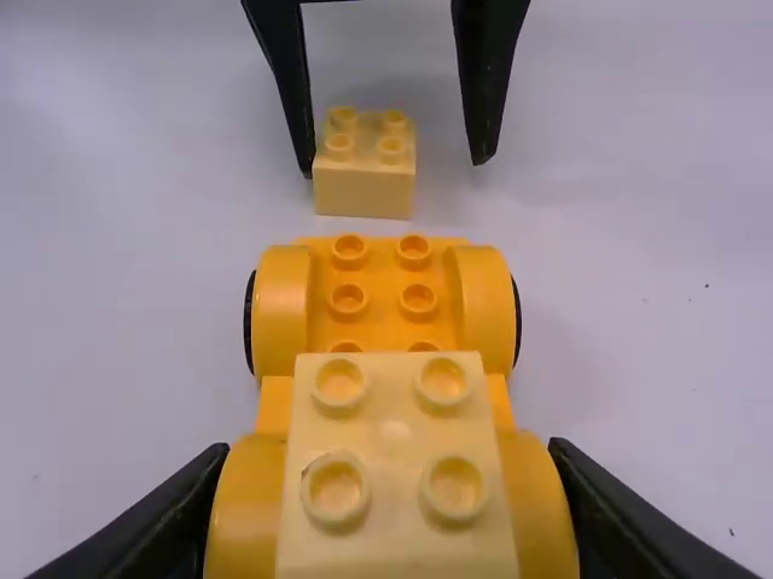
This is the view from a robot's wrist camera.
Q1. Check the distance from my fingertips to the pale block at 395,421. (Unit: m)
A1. Approximately 0.027 meters.

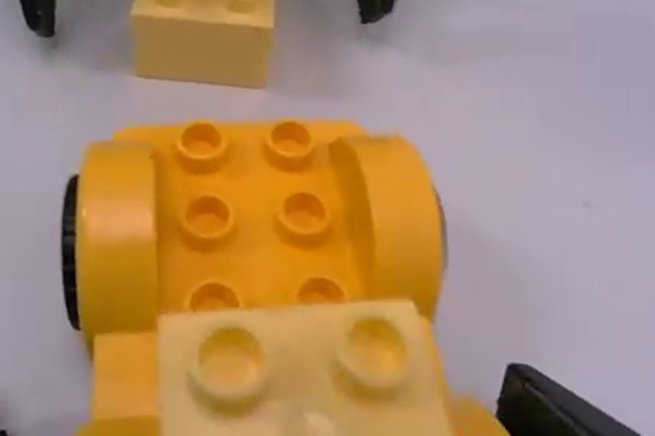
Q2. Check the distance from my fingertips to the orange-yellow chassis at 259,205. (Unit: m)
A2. Approximately 0.033 meters.

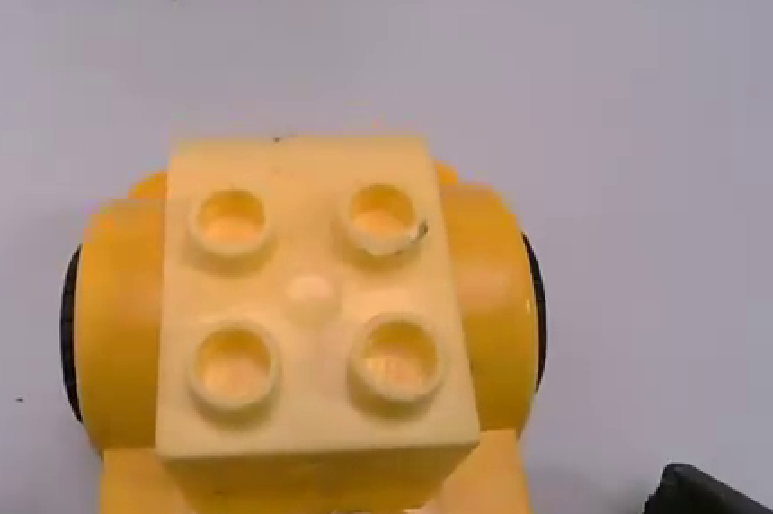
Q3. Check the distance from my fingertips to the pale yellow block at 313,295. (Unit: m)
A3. Approximately 0.036 meters.

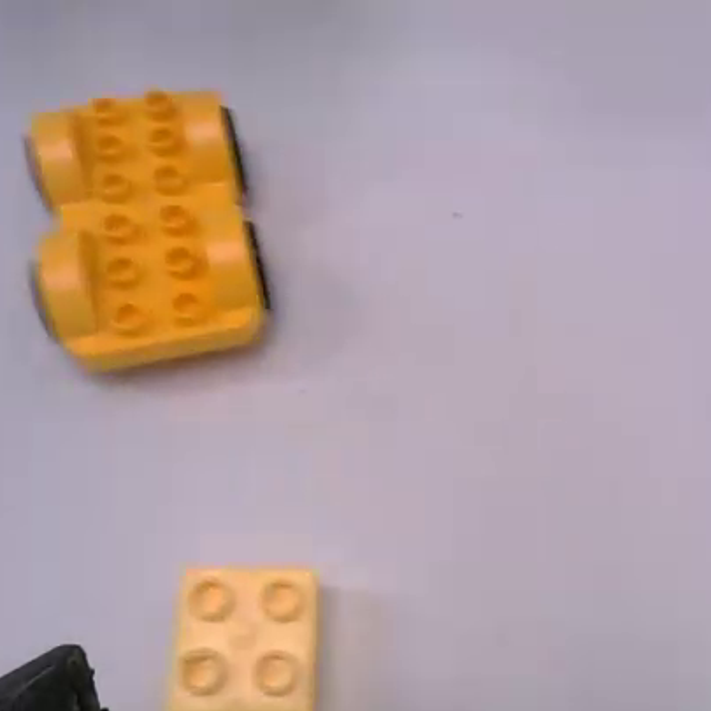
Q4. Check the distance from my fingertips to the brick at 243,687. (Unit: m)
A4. Approximately 0.070 meters.

